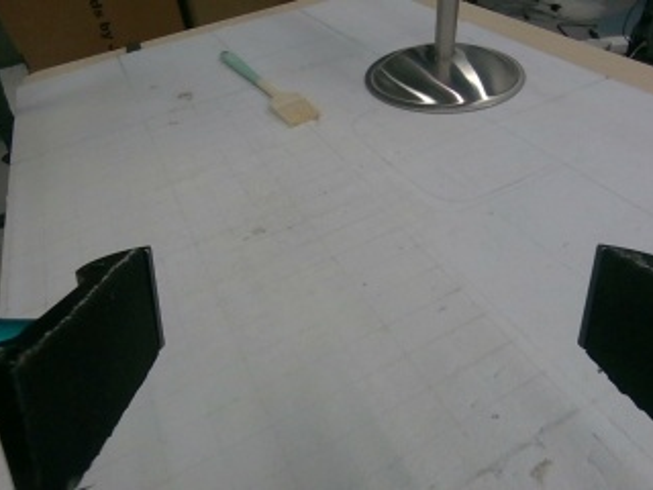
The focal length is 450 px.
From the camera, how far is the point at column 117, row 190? approximately 341 mm
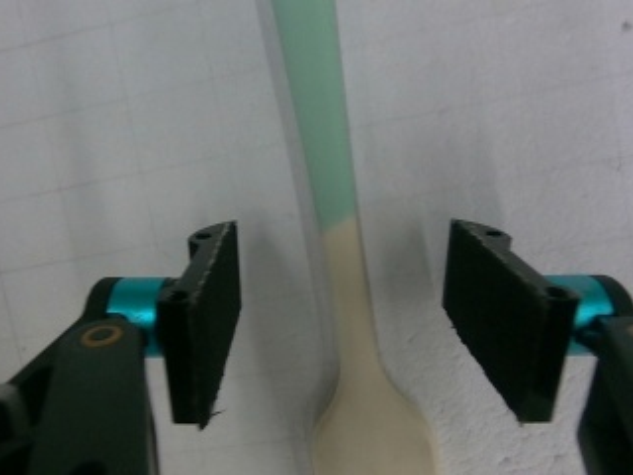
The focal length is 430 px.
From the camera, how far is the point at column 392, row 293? approximately 112 mm
